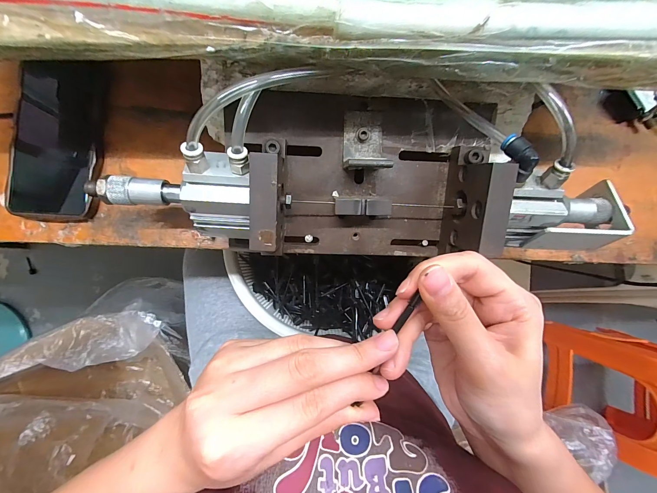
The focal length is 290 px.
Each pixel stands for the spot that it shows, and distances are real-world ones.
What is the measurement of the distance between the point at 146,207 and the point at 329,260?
25.8 cm

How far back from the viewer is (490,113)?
0.881 feet

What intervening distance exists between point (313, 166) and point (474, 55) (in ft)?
0.477

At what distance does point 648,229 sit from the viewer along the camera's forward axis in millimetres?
341

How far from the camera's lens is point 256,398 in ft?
0.420

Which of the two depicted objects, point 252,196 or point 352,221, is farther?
point 352,221

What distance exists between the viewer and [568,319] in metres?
1.100

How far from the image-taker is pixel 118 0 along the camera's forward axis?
6.53 inches

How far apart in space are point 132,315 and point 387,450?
0.556 m

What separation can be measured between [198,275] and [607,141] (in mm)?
607

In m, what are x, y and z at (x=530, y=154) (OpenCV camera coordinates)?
(0.146, -0.067, 0.209)

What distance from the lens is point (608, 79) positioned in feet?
0.676

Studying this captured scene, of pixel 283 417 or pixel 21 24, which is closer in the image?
pixel 283 417

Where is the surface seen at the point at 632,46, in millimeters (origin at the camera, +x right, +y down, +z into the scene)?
(199, -131, 189)

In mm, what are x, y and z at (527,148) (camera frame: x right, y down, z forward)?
(145, -72, 210)

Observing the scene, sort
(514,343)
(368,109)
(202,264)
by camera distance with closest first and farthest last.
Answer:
(514,343) < (368,109) < (202,264)

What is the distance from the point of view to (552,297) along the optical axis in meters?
1.080

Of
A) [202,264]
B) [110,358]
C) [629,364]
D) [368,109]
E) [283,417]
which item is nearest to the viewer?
[283,417]

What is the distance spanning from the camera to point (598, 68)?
0.199 m

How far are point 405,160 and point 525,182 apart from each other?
0.100 meters

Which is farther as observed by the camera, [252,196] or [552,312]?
[552,312]

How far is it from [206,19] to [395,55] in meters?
0.118

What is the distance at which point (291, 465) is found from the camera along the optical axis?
0.584 ft
